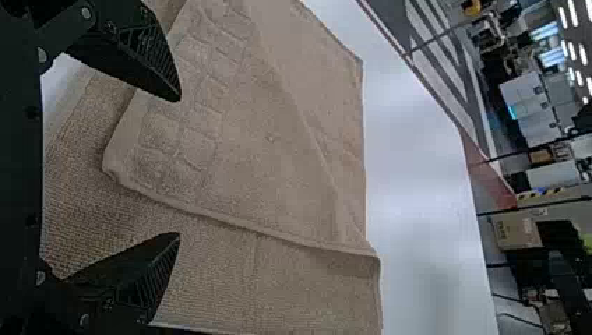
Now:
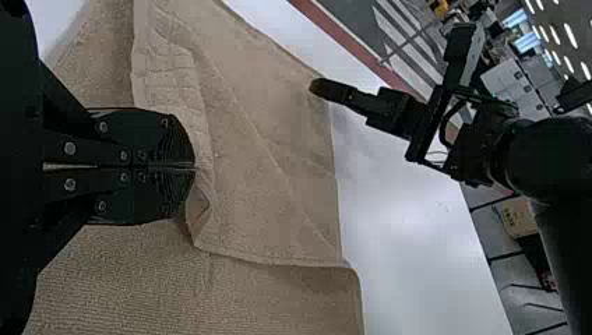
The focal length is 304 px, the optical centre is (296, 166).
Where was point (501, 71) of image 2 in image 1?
[522, 84]
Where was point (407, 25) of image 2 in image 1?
[436, 22]
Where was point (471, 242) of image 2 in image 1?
[476, 250]
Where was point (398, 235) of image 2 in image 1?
[415, 234]
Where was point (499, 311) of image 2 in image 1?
[492, 319]
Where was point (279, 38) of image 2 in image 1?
[330, 20]
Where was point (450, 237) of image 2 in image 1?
[459, 243]
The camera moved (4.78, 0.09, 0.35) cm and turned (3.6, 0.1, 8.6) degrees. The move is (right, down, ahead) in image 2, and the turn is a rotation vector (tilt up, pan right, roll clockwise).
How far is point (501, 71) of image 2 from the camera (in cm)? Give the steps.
Match in image 1: (522, 84)
Lens distortion: small
Without the rotation = (522, 84) rotated by (-3.6, -0.1, -8.6) degrees = (504, 72)
Parallax in x = 504 - 501 = 3 px, too small to triangulate
Depth ≈ 696.9 cm
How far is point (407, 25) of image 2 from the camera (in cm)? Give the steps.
Match in image 1: (436, 22)
Lens distortion: small
Without the rotation = (436, 22) rotated by (-3.6, -0.1, -8.6) degrees = (410, 26)
Parallax in x = 410 - 407 = 3 px, too small to triangulate
Depth ≈ 549.6 cm
